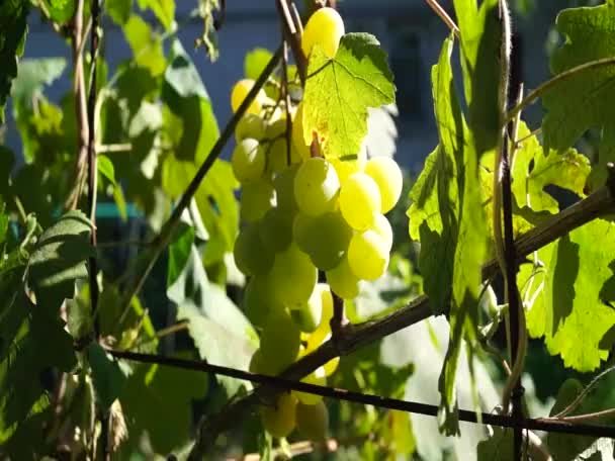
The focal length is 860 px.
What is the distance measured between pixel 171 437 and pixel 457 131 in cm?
45

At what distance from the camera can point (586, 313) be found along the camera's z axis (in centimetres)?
48

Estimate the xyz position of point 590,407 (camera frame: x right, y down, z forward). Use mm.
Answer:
(165, 104, 504)

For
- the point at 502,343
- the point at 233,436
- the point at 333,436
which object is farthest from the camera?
the point at 502,343

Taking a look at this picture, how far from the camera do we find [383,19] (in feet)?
17.6

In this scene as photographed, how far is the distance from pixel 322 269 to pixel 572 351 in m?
0.15

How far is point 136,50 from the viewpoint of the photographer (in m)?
1.04

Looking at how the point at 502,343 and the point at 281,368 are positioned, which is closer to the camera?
the point at 281,368

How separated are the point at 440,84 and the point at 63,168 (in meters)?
0.64

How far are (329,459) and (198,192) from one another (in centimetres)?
100

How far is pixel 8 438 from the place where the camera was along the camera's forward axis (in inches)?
17.3

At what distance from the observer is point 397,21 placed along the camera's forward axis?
5.42 meters

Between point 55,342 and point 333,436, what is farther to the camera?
point 333,436

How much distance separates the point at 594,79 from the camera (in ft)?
1.30

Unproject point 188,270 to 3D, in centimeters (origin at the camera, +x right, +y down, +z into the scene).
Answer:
(-10, 3, 75)

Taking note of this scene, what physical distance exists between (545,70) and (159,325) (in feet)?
13.5

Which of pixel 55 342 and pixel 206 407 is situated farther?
pixel 206 407

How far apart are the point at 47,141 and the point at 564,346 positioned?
668mm

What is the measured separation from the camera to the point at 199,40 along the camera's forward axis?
2.06 feet

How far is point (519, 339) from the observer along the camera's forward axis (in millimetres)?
352

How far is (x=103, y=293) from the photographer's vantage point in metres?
0.70

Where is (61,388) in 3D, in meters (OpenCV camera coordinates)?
(-0.20, 0.13, 0.72)

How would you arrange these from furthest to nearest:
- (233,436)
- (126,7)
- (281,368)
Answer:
1. (233,436)
2. (126,7)
3. (281,368)
